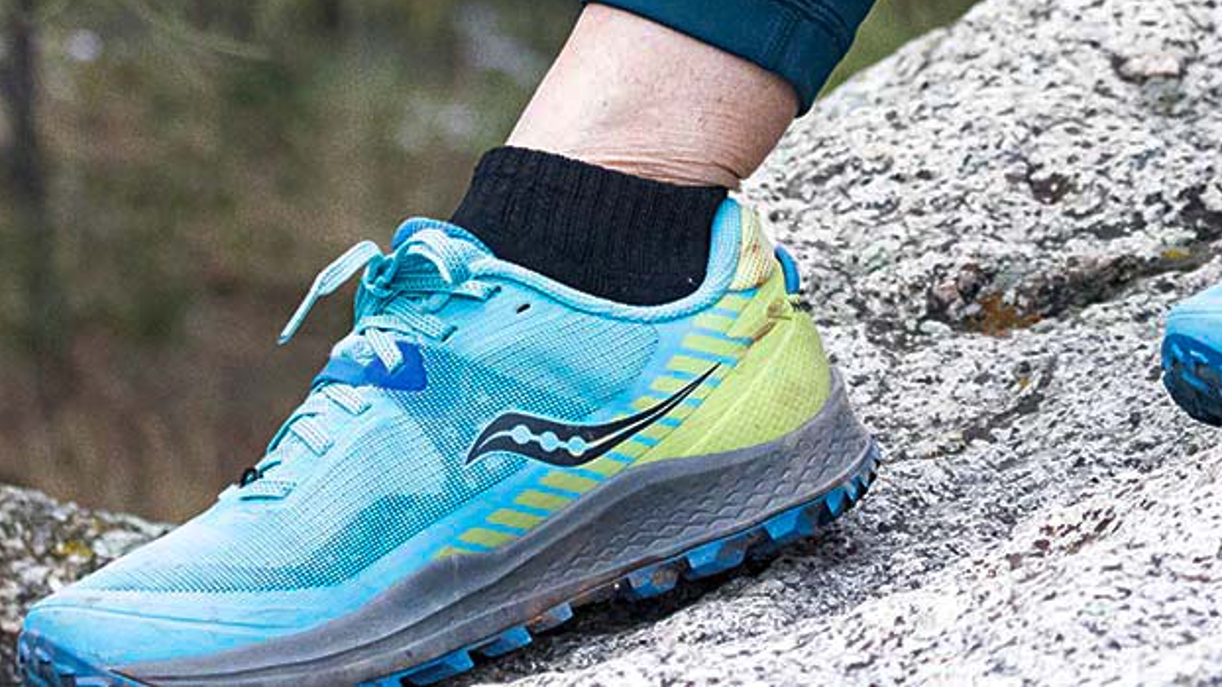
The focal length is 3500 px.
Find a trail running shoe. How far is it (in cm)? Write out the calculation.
Position in the image: (478, 475)
Edge pixels: (18, 652), (818, 348)
Size in pixels = sqrt((818 - 18)^2 + (652 - 348)^2) = 856 px
Real size ≈ 25.7 cm
Distance from the camera = focal length * real size / size in pixels = 3500 * 25.7 / 856 = 105.1 cm
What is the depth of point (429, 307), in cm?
106.2
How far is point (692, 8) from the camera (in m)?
1.084
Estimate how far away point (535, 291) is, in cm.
106.0
